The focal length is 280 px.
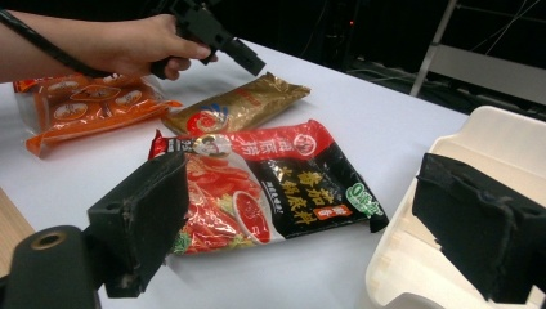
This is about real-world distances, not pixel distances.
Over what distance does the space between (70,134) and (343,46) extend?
1726mm

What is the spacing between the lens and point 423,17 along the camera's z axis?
1.866 metres

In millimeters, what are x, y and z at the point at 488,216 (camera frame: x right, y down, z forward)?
(51, 15, 65)

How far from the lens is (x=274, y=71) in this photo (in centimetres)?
52.1

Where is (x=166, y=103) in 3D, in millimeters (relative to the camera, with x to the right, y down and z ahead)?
(-139, -66, 368)

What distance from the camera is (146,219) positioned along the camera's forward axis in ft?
0.221

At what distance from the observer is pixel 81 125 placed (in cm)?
32.5

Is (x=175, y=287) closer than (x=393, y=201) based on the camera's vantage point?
Yes

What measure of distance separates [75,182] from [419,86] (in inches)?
70.77

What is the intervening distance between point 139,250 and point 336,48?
198.3 centimetres

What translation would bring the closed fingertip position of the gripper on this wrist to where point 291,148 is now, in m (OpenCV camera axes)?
(0.013, -0.013, 0.200)

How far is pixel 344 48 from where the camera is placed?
1.748m

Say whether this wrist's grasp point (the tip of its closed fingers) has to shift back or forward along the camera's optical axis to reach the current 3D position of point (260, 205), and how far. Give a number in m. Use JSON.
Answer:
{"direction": "forward", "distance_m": 0.128}

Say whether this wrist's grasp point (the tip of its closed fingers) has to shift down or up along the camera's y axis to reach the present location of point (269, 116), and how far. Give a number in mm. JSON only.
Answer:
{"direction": "up", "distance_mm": 57}

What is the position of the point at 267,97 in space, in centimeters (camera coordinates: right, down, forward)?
(-0.7, -7.8, 38.3)

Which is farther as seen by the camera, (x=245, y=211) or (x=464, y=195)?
(x=245, y=211)

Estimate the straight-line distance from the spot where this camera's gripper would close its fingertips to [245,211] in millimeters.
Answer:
129

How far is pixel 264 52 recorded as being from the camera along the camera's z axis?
59.5 centimetres

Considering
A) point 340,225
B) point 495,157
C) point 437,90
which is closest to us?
point 340,225

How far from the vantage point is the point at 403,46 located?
204.3 cm

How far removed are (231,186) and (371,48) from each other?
2274 millimetres

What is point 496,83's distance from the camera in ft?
4.694

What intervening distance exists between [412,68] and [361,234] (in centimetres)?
219.1

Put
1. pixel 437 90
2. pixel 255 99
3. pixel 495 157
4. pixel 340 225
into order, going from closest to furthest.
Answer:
pixel 340 225 → pixel 495 157 → pixel 255 99 → pixel 437 90

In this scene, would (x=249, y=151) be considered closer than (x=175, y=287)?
No

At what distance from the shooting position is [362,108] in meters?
0.435

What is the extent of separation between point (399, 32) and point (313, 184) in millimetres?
2134
